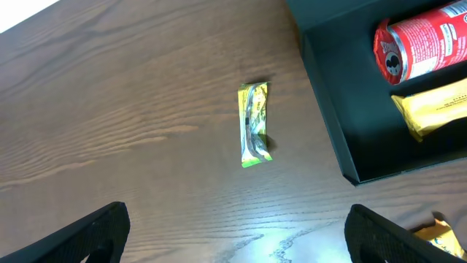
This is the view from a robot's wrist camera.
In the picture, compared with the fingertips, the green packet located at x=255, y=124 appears higher.
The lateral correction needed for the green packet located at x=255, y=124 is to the right.
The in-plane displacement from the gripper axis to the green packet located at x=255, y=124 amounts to 1.1 in right and 2.6 in down.
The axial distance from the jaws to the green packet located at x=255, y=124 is 9.2 in.
